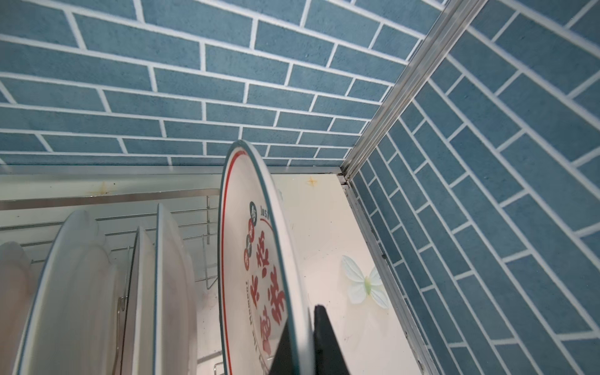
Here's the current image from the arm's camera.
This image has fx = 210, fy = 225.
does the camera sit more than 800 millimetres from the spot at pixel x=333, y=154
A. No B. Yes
A
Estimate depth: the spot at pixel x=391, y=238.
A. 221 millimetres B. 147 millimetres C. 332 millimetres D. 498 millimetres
D
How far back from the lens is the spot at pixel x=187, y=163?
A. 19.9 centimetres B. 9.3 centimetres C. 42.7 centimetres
C
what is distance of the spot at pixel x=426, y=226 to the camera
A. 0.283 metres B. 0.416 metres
B
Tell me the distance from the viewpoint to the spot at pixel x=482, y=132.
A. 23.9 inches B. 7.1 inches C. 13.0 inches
C
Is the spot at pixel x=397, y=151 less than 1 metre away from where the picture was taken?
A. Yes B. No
A
